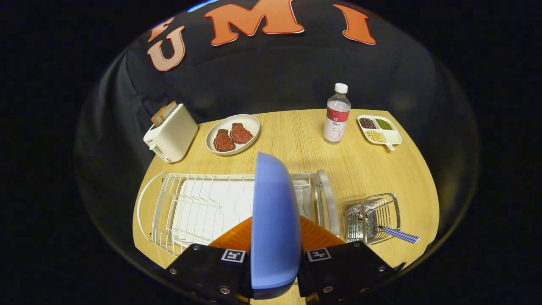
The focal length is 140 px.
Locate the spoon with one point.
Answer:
(400,235)

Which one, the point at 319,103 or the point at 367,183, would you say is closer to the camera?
the point at 367,183

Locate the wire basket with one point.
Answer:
(374, 216)

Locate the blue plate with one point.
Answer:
(273, 220)

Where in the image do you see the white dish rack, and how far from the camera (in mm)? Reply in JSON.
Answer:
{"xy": [199, 207], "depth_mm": 292}

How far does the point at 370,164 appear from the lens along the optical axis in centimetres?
30.3

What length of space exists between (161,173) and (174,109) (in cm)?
28.4

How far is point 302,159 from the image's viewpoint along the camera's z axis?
1.152 feet

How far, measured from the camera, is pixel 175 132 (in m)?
0.367

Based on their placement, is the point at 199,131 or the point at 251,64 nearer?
the point at 251,64

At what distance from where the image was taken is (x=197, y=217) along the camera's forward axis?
0.904 feet

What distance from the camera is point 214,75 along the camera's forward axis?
44.2 cm

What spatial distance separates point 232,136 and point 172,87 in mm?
513

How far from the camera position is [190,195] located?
1.031 feet

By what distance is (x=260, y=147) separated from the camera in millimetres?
397

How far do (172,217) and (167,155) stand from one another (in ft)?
0.771

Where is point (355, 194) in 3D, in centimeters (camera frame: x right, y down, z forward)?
(18.1, 9.4, 26.4)

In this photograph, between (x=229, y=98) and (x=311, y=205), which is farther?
(x=229, y=98)

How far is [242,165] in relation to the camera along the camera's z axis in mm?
367

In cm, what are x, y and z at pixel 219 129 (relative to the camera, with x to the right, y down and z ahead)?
(-20.4, -12.0, 46.6)

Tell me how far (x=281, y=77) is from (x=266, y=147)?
331 millimetres
